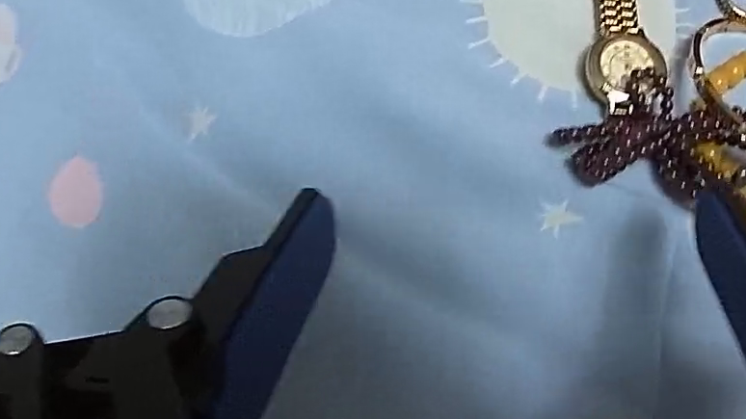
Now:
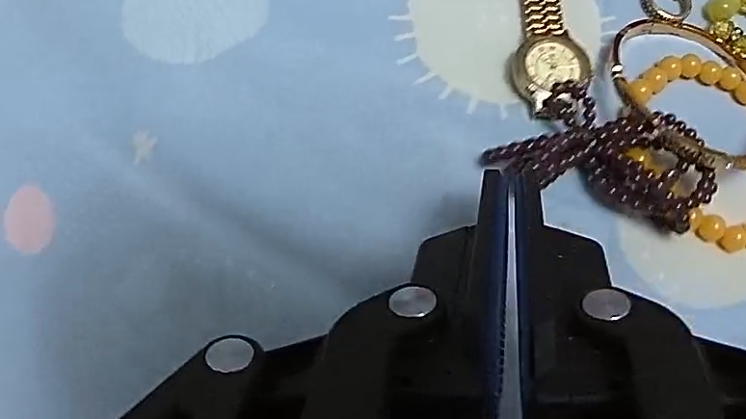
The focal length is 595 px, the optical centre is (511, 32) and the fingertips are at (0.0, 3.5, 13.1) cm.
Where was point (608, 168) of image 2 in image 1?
[680, 161]
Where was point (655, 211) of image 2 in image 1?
[724, 210]
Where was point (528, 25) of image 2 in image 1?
[602, 21]
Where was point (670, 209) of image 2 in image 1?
[738, 209]
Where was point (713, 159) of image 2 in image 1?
out of view
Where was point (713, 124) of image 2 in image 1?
out of view
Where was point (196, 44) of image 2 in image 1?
[257, 20]
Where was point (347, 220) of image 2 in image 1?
[408, 204]
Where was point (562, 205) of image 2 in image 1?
[631, 197]
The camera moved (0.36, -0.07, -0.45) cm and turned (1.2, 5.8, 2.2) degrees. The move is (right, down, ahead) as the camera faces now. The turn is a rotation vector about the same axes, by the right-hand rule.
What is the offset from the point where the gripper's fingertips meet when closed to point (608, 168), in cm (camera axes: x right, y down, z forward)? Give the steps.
Match in image 1: (680, 161)
Lens distortion: too large to triangulate
Estimated depth ≈ 15.1 cm
Right of the camera ≈ 2.5 cm
Down from the camera ≈ 3.6 cm
Offset = (right, down, depth) − fingertips = (2.5, 3.6, 15.1) − (0.0, 3.5, 13.1) = (2.5, 0.1, 2.0) cm
If I closed now, would that point be between the fingertips? no
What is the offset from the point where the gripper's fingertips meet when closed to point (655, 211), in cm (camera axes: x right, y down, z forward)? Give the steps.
Match in image 1: (724, 210)
Lens distortion: too large to triangulate
Estimated depth ≈ 14.5 cm
Right of the camera ≈ 3.7 cm
Down from the camera ≈ 4.6 cm
Offset = (right, down, depth) − fingertips = (3.7, 4.6, 14.5) − (0.0, 3.5, 13.1) = (3.7, 1.1, 1.4) cm
If I closed now, would that point be between the fingertips? maybe
